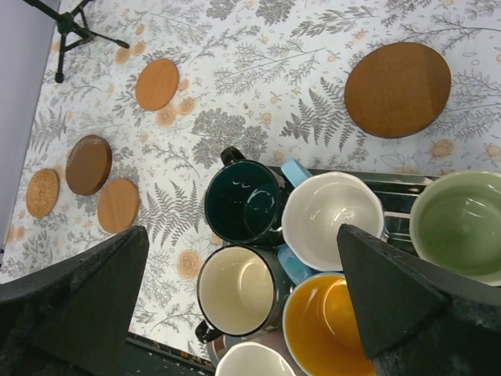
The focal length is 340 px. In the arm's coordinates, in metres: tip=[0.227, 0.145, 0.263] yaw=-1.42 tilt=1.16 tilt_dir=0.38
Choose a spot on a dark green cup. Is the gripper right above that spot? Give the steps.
Dark green cup: at (249, 191)
Going straight down, the gripper lands at: (332, 250)
Gap right in the picture: about -0.112 m
Gap up in the picture: about 0.077 m
Picture right, in the arm's axes = (cos(yaw), sin(yaw)) = (cos(-1.42), sin(-1.42)) = (0.150, -0.989)
Picture up, in the arm's axes = (-sin(yaw), cos(yaw)) = (0.989, 0.150)
Move = gap right * picture right + gap up * picture up = -0.112 * (0.150, -0.989) + 0.077 * (0.989, 0.150) = (0.059, 0.122) m
Goal = tip + move = (0.227, 0.145) + (0.059, 0.122) = (0.286, 0.267) m
Length of the move = sqrt(0.059^2 + 0.122^2) = 0.136 m
Lined up (within 0.02 m)? 0.136 >= 0.02, so no
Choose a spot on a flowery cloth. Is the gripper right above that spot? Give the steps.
Flowery cloth: at (264, 54)
Going straight down, the gripper lands at: (332, 250)
Gap right in the picture: about -0.101 m
Gap up in the picture: about 0.279 m
Picture right, in the arm's axes = (cos(yaw), sin(yaw)) = (cos(-1.42), sin(-1.42)) = (0.150, -0.989)
Picture up, in the arm's axes = (-sin(yaw), cos(yaw)) = (0.989, 0.150)
Move = gap right * picture right + gap up * picture up = -0.101 * (0.150, -0.989) + 0.279 * (0.989, 0.150) = (0.261, 0.142) m
Goal = tip + move = (0.227, 0.145) + (0.261, 0.142) = (0.488, 0.287) m
Length of the move = sqrt(0.261^2 + 0.142^2) = 0.297 m
Lined up (within 0.02 m)? 0.297 >= 0.02, so no
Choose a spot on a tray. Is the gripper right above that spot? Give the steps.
Tray: at (396, 188)
Going straight down, the gripper lands at: (332, 250)
Gap right in the picture: about 0.048 m
Gap up in the picture: about 0.068 m
Picture right, in the arm's axes = (cos(yaw), sin(yaw)) = (cos(-1.42), sin(-1.42)) = (0.150, -0.989)
Picture up, in the arm's axes = (-sin(yaw), cos(yaw)) = (0.989, 0.150)
Move = gap right * picture right + gap up * picture up = 0.048 * (0.150, -0.989) + 0.068 * (0.989, 0.150) = (0.074, -0.037) m
Goal = tip + move = (0.227, 0.145) + (0.074, -0.037) = (0.301, 0.108) m
Length of the move = sqrt(0.074^2 + (-0.037)^2) = 0.083 m
Lined up (within 0.02 m)? 0.083 >= 0.02, so no
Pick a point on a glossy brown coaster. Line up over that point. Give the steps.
Glossy brown coaster: at (398, 81)
Going straight down, the gripper lands at: (332, 250)
Gap right in the picture: about 0.063 m
Gap up in the picture: about 0.186 m
Picture right, in the arm's axes = (cos(yaw), sin(yaw)) = (cos(-1.42), sin(-1.42)) = (0.150, -0.989)
Picture up, in the arm's axes = (-sin(yaw), cos(yaw)) = (0.989, 0.150)
Move = gap right * picture right + gap up * picture up = 0.063 * (0.150, -0.989) + 0.186 * (0.989, 0.150) = (0.193, -0.034) m
Goal = tip + move = (0.227, 0.145) + (0.193, -0.034) = (0.420, 0.111) m
Length of the move = sqrt(0.193^2 + (-0.034)^2) = 0.196 m
Lined up already (within 0.02 m)? 0.196 >= 0.02, so no
